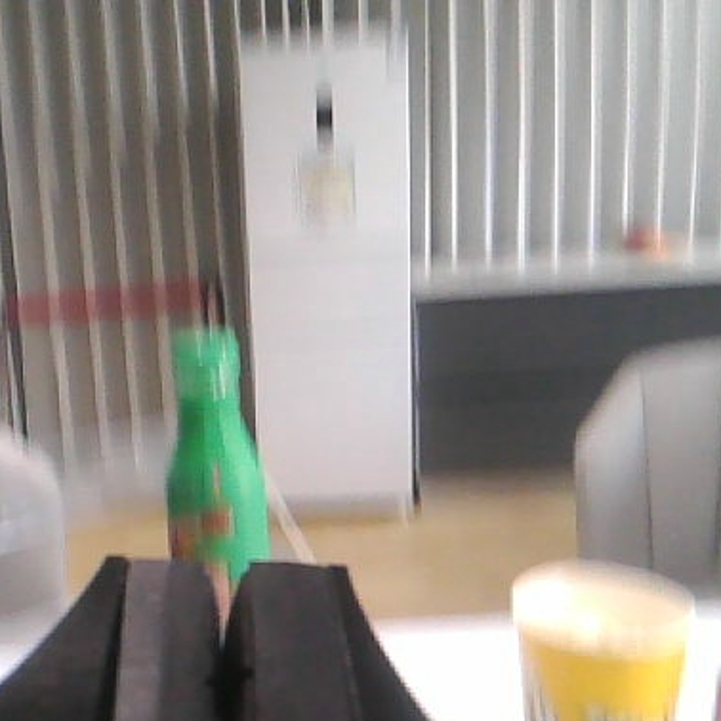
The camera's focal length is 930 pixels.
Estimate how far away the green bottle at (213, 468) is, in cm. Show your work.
Actual size ~ 5.9 cm
Edge pixels: (169, 473), (258, 465)
Size in pixels = sqrt((258 - 169)**2 + (473 - 465)**2) = 89 px
Distance = focal length * actual size / size in pixels = 930 * 5.9 / 89 = 61.7 cm
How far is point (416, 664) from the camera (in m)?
0.994
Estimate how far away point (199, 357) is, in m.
0.626
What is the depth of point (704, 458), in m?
1.701
